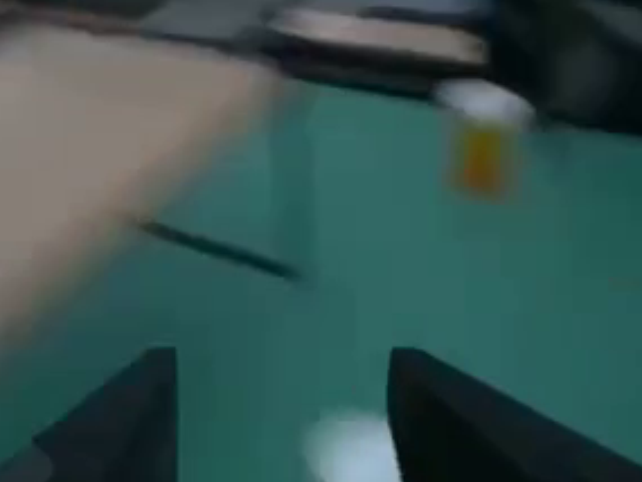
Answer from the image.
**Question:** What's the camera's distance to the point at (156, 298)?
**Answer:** 49.1 cm

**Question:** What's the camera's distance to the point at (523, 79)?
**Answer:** 34.3 cm

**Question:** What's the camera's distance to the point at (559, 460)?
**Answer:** 7.3 cm

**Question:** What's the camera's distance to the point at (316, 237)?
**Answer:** 54.4 cm

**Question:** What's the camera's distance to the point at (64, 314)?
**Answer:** 47.7 cm

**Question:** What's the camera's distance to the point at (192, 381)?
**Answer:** 43.0 cm

